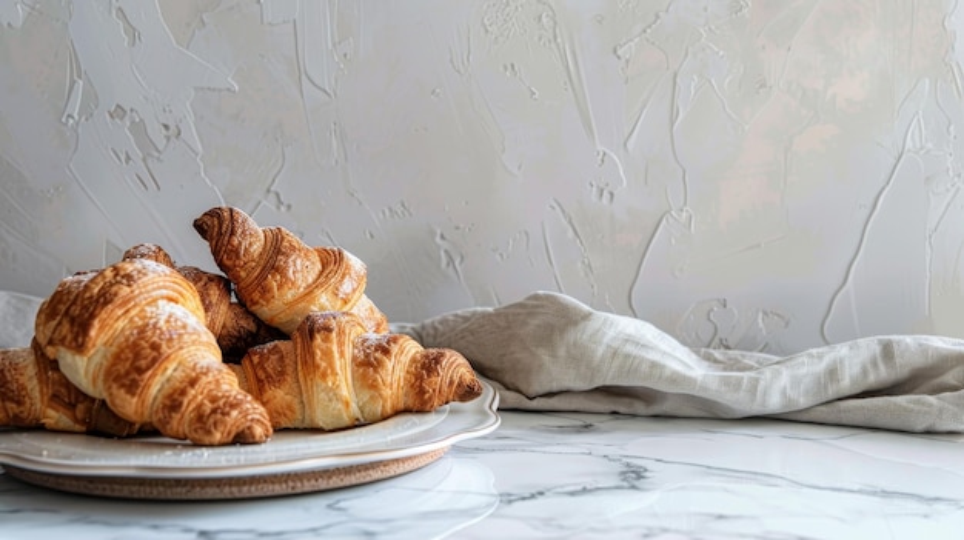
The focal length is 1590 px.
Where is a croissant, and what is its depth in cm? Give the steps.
Position in the image: (351, 374)
Edges: (231, 368), (481, 383)
Span in pixels = sqrt((481 - 231)^2 + (383 - 368)^2) = 250 px
Physical span: about 12.0 cm
Depth = focal length * physical span / span in pixels = 1590 * 12.0 / 250 = 76.3 cm
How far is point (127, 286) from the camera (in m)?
0.719
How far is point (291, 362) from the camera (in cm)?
75.8
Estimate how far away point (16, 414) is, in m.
0.741
